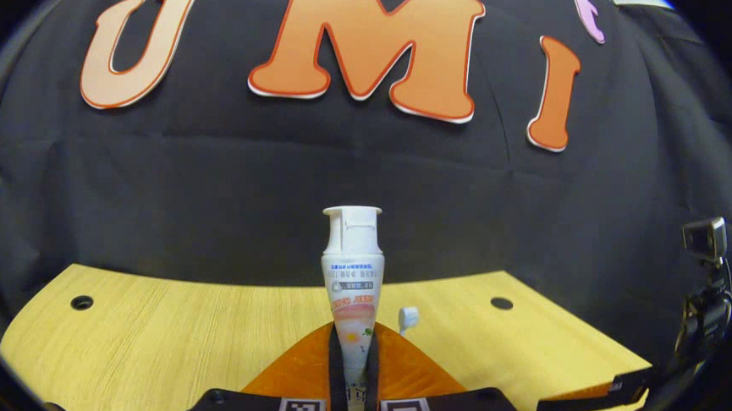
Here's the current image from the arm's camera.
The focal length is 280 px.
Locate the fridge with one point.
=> I can't spot any fridge.
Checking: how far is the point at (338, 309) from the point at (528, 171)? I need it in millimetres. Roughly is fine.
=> 609 millimeters
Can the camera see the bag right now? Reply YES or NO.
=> NO
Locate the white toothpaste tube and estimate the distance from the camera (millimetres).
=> (353, 280), 114 millimeters
